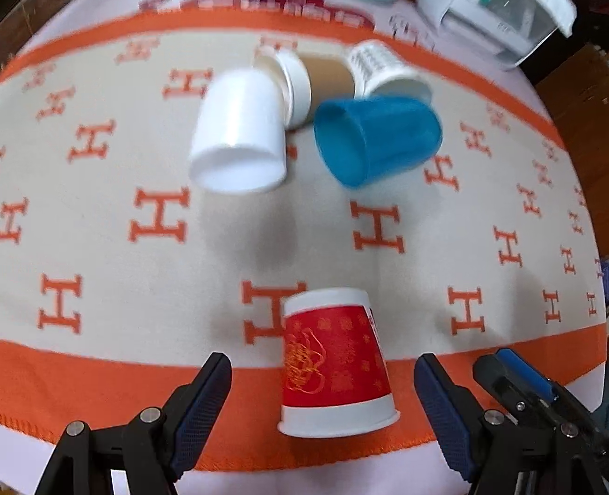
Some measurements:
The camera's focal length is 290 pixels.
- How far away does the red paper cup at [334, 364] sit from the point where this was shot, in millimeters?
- It's 133 mm away.
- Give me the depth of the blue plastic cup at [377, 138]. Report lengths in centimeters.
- I'd estimate 19.0 cm.
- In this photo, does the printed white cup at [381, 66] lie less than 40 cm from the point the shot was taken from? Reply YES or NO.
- YES.
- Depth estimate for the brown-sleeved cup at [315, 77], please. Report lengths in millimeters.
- I'd say 195 mm.
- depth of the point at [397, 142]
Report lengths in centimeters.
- I'd say 20.3 cm.
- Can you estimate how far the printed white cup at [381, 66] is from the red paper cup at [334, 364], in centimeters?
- 24.6 cm
